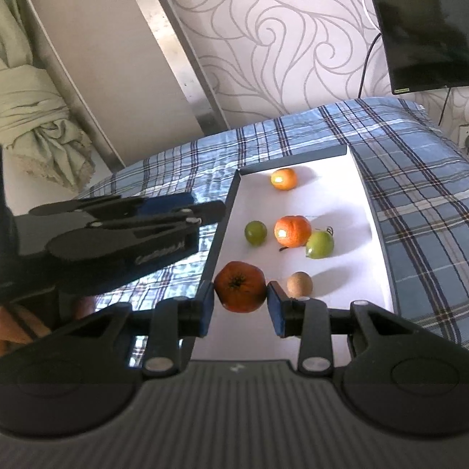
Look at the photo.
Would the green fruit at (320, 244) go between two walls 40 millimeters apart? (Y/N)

Y.

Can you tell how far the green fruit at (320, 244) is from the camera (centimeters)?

25.7 centimeters.

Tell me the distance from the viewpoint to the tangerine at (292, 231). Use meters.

0.276 meters.

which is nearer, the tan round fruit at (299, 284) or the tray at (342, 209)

The tan round fruit.

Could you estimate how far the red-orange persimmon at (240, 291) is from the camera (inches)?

5.1 inches.

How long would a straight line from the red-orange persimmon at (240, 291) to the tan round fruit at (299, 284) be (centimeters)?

11.9 centimeters.

